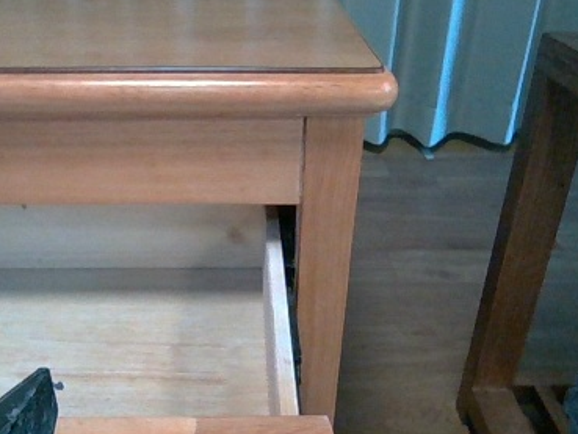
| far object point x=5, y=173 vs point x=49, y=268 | Point x=49, y=268 |
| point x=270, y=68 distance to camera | 37.9 cm |
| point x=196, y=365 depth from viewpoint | 42.8 cm |
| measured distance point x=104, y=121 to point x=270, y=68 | 10.6 cm |
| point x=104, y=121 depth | 37.8 cm |
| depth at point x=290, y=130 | 39.3 cm |
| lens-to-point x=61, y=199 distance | 40.2 cm |
